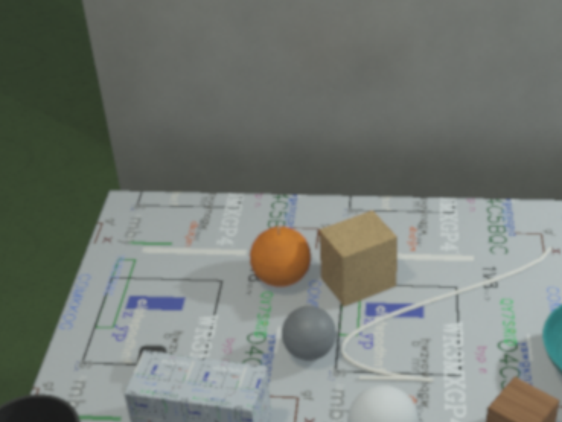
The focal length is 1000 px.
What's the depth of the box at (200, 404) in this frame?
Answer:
Roughly 908 millimetres.
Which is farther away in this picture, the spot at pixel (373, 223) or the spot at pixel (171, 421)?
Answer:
The spot at pixel (373, 223).
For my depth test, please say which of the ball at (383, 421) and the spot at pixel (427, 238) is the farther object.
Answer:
The spot at pixel (427, 238).
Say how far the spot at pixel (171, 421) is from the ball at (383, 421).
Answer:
Roughly 197 millimetres.
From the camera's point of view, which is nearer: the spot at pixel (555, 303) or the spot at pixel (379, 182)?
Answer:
The spot at pixel (555, 303).
